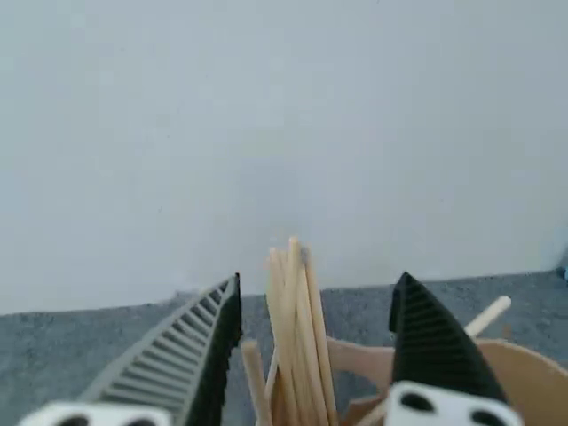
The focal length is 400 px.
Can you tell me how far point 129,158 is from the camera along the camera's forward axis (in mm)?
347

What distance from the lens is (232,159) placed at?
0.362 metres

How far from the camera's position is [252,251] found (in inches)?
17.26

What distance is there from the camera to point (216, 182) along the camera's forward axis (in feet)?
1.235

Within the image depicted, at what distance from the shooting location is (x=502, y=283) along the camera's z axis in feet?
1.568

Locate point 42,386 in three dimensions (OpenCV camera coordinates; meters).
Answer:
(-0.212, 0.150, 0.351)

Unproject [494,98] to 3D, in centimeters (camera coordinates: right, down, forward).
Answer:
(18.8, -10.4, 35.8)

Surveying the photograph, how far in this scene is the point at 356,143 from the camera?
37.0 cm

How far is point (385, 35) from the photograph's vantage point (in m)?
0.314

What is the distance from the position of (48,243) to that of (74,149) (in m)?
0.118

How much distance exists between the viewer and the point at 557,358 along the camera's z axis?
1.306 feet

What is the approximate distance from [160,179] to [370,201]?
0.210m

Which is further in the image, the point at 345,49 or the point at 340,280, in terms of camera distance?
the point at 340,280

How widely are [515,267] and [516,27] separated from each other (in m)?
0.303

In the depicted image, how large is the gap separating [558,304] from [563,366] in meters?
0.089

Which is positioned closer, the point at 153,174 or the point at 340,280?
the point at 153,174

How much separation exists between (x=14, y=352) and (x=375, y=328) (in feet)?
1.149

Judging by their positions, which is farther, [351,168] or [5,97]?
[351,168]

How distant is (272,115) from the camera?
13.41 inches

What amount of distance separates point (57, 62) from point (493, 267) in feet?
1.656

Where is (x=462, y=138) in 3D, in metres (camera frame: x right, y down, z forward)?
(0.170, -0.072, 0.381)
